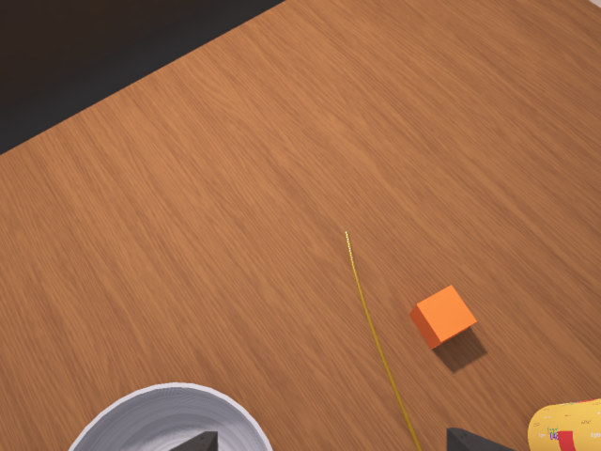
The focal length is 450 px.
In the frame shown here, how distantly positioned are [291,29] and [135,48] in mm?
185

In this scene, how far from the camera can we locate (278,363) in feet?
1.229

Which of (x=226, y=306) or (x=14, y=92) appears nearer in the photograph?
(x=226, y=306)

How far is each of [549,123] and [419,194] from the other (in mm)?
164

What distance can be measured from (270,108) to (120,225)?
0.197 meters

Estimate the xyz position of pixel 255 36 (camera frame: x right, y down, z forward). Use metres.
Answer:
(-0.053, -0.225, 0.535)

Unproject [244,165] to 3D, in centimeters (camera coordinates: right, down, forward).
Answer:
(-5.7, -6.1, 45.8)

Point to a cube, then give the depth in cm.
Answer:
(441, 317), 35.3 cm

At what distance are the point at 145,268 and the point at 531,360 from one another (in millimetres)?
342

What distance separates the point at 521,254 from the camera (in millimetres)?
407

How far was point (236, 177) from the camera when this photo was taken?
1.486 feet

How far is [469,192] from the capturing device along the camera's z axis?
0.436m

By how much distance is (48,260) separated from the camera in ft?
1.383

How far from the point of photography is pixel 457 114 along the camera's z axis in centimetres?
47.6

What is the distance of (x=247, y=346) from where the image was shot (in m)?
0.382

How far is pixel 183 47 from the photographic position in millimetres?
569

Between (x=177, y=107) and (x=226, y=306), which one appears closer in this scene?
(x=226, y=306)

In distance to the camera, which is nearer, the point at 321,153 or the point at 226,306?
the point at 226,306
